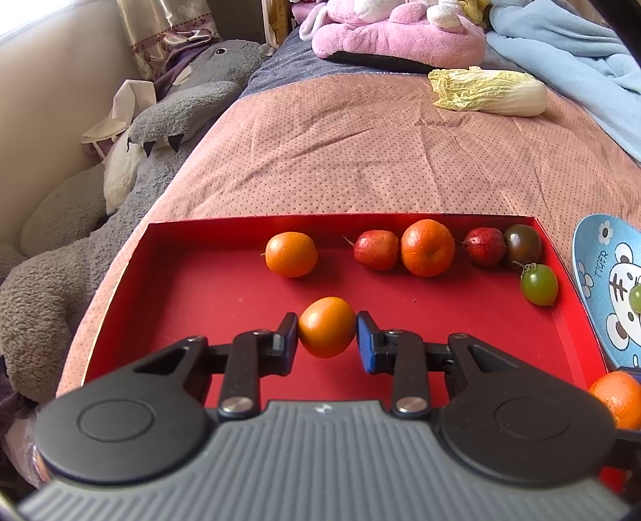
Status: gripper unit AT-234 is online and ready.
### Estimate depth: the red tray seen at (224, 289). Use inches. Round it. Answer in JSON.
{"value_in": 8}

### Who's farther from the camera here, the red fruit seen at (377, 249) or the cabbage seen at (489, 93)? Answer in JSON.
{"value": "cabbage"}

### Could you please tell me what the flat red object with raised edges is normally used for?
Holding or carrying items

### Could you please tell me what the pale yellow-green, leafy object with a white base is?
It looks like a napa cabbage.

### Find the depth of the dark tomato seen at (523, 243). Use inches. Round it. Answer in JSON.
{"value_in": 8}

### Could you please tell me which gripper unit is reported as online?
AT-234

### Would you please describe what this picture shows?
A gripper holds a small orange fruit over a red tray with several other small fruits on a bed, with plush toys and a blue blanket nearby.

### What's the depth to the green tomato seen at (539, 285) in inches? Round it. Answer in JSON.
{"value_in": 7}

